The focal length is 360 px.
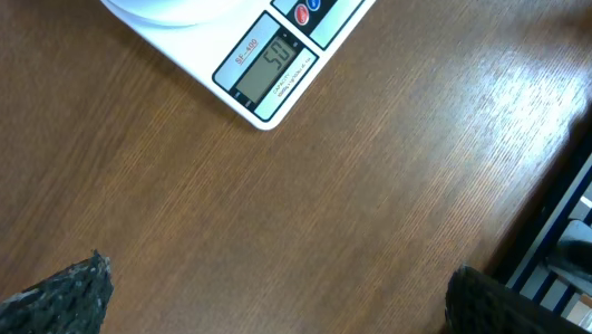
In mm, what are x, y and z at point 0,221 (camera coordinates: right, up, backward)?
(-236, -44, -281)

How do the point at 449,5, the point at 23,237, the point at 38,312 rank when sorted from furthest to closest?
the point at 449,5
the point at 23,237
the point at 38,312

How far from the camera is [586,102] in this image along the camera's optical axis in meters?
0.32

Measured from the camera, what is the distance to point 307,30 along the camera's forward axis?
0.28 meters

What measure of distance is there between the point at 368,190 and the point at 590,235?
0.597 feet

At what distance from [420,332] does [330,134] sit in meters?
0.19

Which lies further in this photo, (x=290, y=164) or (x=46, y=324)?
(x=290, y=164)

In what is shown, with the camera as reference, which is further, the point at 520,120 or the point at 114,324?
the point at 520,120

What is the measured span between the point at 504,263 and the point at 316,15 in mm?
261

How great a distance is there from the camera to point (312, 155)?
302 millimetres

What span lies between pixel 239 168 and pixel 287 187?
42mm

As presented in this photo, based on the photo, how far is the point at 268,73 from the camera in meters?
0.28

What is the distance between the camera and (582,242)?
11.66 inches

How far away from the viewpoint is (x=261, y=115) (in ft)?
0.92

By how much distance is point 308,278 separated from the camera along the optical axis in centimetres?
30.5

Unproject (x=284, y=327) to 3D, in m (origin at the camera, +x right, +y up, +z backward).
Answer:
(-0.010, -0.133, -0.304)

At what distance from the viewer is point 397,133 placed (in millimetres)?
308

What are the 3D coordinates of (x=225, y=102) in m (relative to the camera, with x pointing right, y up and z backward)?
(-0.054, 0.050, -0.275)

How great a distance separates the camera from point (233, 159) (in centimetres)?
29.6

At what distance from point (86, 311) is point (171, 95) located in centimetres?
23.2

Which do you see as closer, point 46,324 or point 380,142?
point 46,324

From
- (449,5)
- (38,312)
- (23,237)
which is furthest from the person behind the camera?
(449,5)

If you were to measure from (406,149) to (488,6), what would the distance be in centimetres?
14.4
